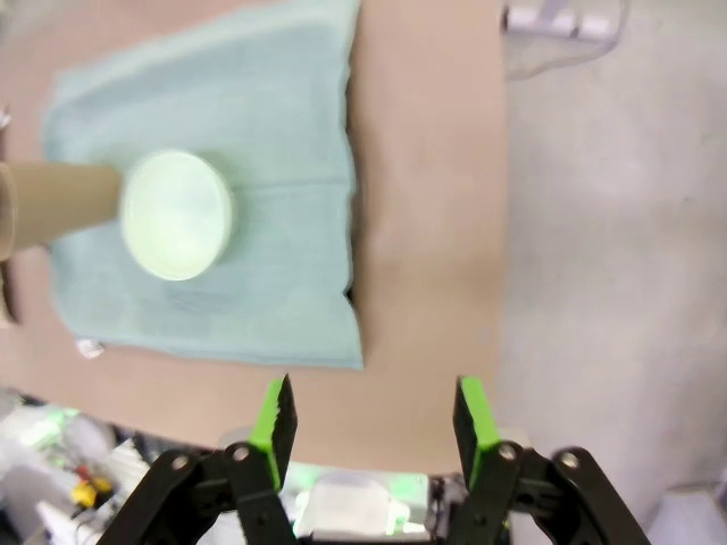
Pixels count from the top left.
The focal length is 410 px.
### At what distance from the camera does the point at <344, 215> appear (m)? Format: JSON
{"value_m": 0.344}

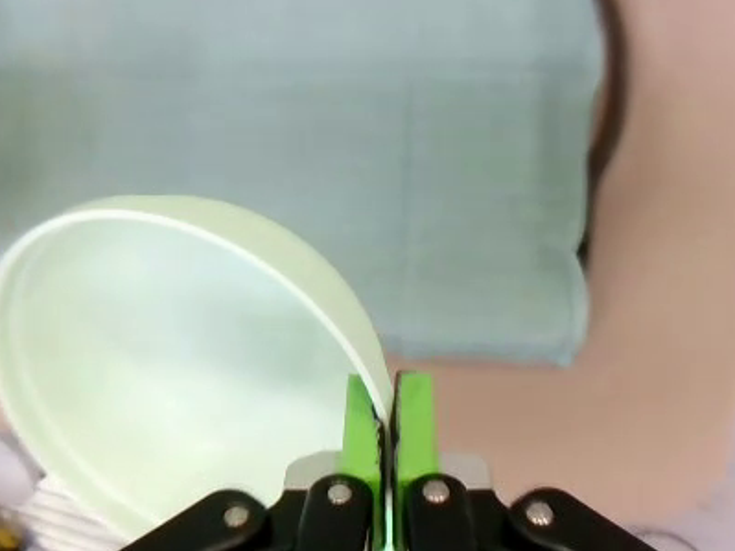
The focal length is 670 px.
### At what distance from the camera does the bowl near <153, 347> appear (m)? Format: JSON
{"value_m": 0.187}

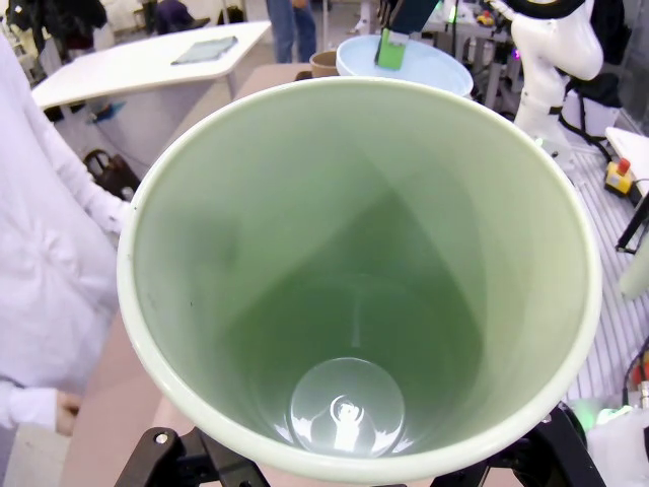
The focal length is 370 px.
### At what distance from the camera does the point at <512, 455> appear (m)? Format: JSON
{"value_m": 0.079}

